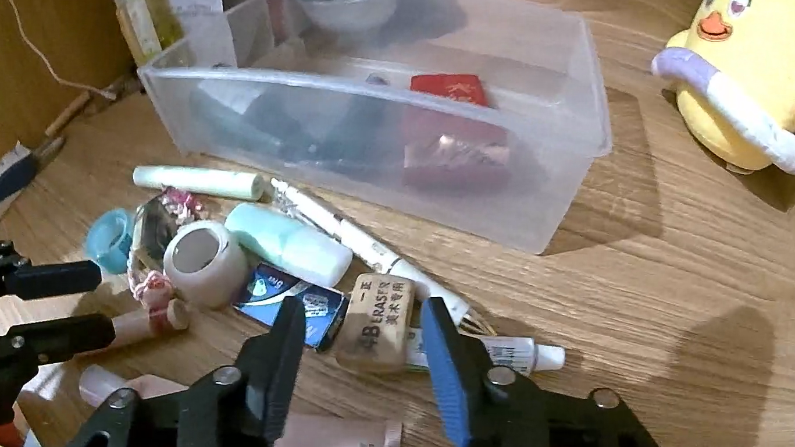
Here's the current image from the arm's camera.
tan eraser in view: Yes.
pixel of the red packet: (449, 88)
